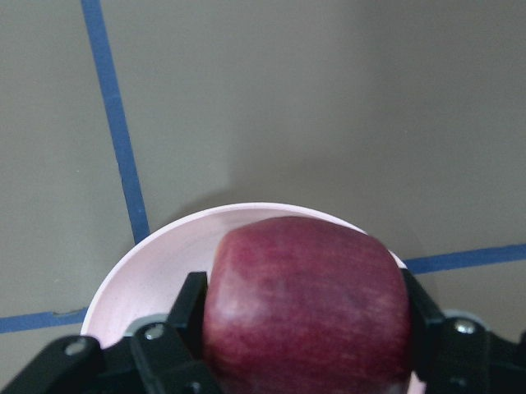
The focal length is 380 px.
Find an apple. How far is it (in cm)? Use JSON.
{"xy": [307, 303], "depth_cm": 10.9}
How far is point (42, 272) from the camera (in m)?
0.23
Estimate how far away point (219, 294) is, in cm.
11.9
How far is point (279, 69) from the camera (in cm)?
20.5
